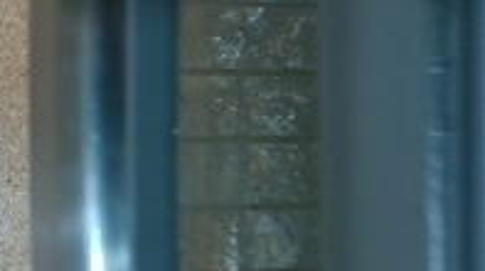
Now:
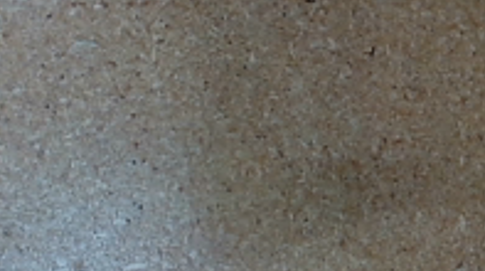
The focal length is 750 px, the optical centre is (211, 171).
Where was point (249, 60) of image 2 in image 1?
out of view
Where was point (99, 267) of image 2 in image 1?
out of view
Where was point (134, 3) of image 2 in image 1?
out of view
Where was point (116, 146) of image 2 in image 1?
out of view
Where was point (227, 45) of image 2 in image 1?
out of view
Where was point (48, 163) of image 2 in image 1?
out of view
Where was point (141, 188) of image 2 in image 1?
out of view
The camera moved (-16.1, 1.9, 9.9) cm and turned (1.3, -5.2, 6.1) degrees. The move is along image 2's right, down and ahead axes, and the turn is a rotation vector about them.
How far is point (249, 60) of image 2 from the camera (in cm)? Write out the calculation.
Match in image 1: out of view, so can't triangulate
Depth by eye ≈ 21.6 cm
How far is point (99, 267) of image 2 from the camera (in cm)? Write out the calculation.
Match in image 1: out of view, so can't triangulate
Depth by eye ≈ 21.4 cm
